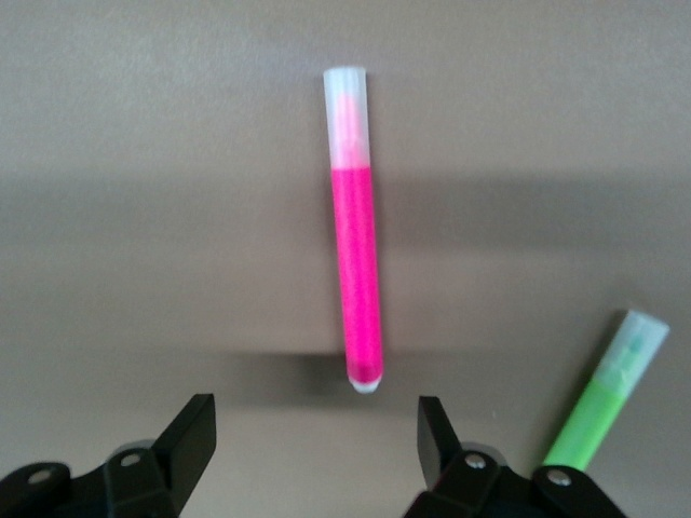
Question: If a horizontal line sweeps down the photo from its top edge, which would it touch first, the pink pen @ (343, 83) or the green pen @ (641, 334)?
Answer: The pink pen

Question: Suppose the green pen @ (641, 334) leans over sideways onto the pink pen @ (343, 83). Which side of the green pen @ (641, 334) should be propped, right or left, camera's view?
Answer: Left

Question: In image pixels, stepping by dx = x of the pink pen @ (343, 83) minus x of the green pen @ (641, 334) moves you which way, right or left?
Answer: Left

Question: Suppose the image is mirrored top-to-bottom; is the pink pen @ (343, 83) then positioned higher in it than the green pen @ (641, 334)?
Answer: No

